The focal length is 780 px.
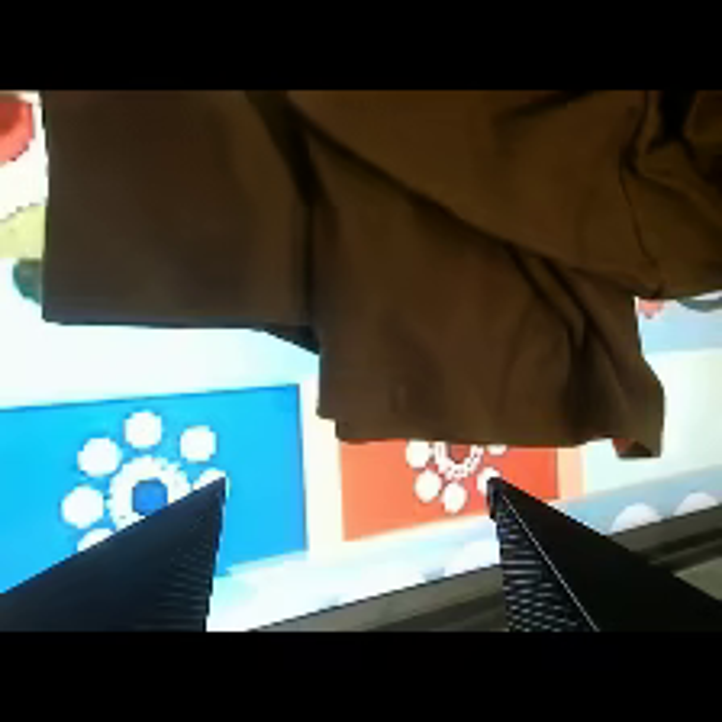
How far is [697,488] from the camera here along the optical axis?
0.455 m

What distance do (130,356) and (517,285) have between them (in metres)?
0.173

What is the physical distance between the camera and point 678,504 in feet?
1.468

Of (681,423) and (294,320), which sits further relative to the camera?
(681,423)

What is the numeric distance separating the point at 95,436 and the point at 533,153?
22.5 cm

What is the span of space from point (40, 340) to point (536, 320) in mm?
215

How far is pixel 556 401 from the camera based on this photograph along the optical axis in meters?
0.366

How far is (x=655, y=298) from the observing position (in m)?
0.398

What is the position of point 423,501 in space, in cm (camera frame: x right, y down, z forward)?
(4.0, 5.9, 35.9)

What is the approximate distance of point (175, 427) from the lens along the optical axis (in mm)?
302

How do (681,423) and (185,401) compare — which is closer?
(185,401)

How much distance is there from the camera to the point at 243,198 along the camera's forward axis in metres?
0.285

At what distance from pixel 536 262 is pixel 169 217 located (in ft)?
0.555

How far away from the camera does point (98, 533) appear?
0.289m

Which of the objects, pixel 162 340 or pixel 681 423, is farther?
pixel 681 423

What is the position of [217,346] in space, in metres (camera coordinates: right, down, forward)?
(-0.048, -0.011, 0.311)

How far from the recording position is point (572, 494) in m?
0.404

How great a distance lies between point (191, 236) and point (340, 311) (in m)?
0.061

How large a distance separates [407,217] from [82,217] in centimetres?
12.7

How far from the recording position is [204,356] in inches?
12.14

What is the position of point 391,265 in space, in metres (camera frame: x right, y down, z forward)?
(0.022, -0.043, 0.307)
